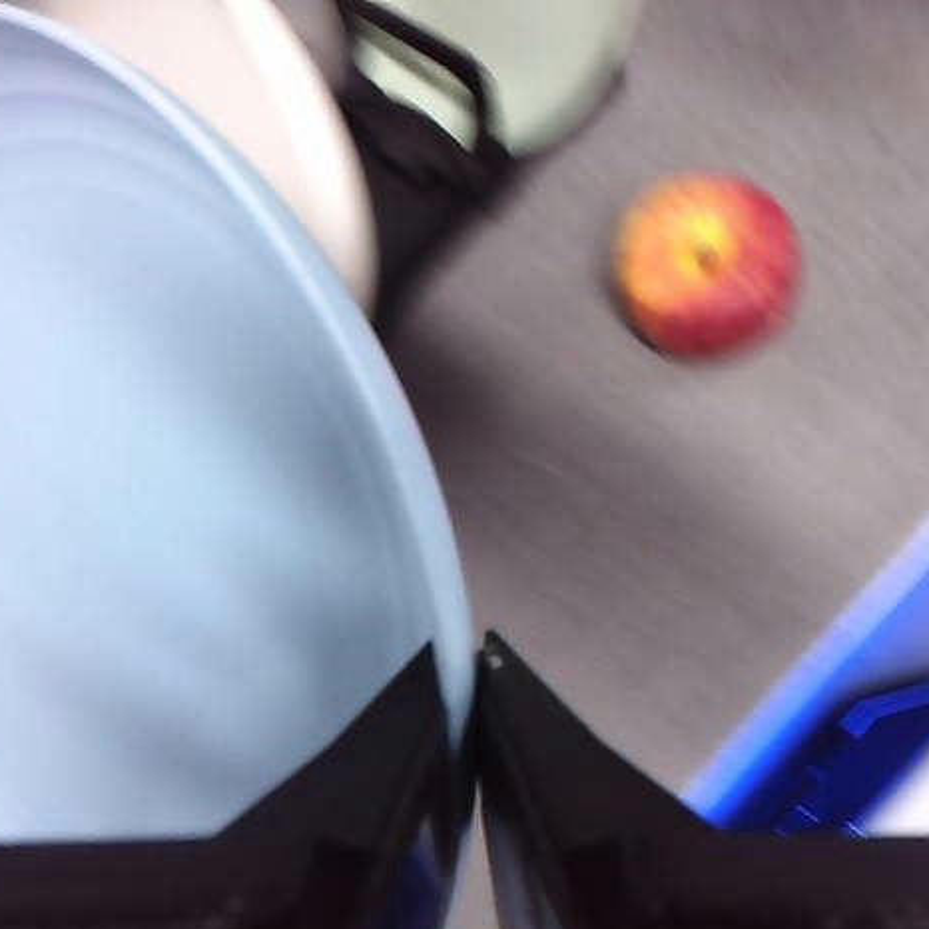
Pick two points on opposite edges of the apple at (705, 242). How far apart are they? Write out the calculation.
True size ≈ 7.4 cm
Edges: (705, 176), (705, 357)
Size in pixels = 357 - 176 = 181 px
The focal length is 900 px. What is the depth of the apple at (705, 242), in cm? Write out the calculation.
Depth = focal length · true size / size in pixels = 900 · 7.4 / 181 = 36.8 cm
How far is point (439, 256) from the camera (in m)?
0.454
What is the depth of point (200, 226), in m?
0.140
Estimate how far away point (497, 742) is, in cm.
10.0
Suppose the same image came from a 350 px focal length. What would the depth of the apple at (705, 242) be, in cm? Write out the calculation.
Depth = focal length · true size / size in pixels = 350 · 7.4 / 181 = 14.3 cm
